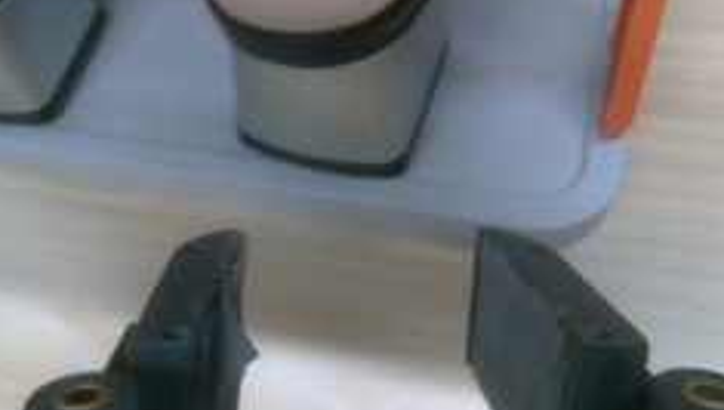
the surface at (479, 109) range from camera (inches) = 7.5
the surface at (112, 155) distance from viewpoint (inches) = 7.8
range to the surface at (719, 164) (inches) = 7.3
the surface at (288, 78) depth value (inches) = 6.2
